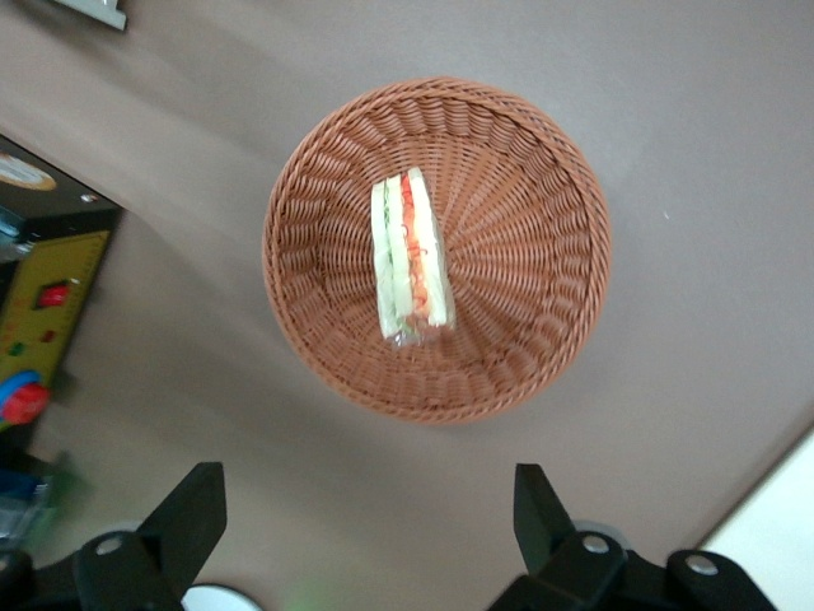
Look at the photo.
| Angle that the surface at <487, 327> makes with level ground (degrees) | 3° |
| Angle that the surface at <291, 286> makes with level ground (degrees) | 64° |
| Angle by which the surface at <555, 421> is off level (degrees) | 0° |
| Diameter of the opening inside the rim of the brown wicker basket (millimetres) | 273 millimeters |
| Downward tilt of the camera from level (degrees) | 74° |
